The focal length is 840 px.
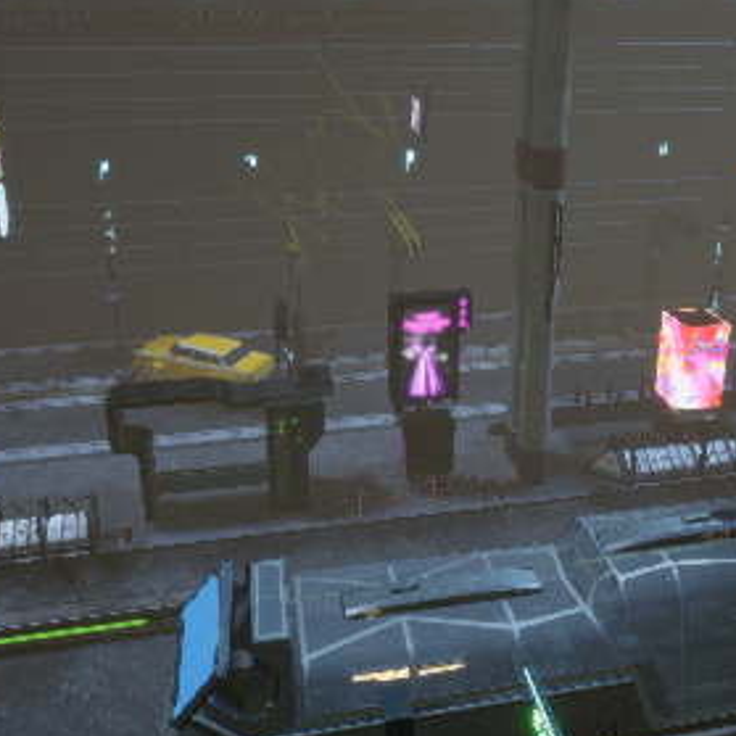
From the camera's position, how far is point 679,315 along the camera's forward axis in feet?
85.7

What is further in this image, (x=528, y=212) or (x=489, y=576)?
(x=528, y=212)

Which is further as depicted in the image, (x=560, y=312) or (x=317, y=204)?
(x=560, y=312)

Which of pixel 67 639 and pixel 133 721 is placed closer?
pixel 133 721

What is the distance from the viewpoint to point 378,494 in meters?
24.6

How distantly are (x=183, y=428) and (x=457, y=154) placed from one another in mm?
16035

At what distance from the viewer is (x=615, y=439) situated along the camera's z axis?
2566 cm

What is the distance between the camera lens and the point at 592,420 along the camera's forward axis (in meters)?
28.9

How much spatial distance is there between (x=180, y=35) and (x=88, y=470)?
55.2ft

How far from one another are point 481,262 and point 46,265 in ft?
59.6

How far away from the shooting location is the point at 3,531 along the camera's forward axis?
2364 cm

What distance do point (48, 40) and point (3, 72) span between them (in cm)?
210

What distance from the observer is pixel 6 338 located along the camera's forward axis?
35991 mm

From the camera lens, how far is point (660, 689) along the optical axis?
16684 mm

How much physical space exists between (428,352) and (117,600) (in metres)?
10.2

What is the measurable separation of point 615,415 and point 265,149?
56.8 ft

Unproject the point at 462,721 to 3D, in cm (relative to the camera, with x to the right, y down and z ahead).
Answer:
(159, 557, 1433)

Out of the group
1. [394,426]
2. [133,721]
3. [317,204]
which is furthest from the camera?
[317,204]

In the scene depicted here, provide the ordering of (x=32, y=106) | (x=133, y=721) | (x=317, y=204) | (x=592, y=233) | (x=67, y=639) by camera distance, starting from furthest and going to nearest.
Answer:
(x=592, y=233), (x=317, y=204), (x=32, y=106), (x=67, y=639), (x=133, y=721)

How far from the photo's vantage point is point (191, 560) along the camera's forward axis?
23855 mm

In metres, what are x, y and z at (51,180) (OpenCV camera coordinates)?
(-12.34, -7.55, 33.45)

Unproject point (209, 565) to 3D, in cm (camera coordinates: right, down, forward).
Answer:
(-414, 511, 2385)

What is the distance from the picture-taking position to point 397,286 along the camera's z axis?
36.4 m
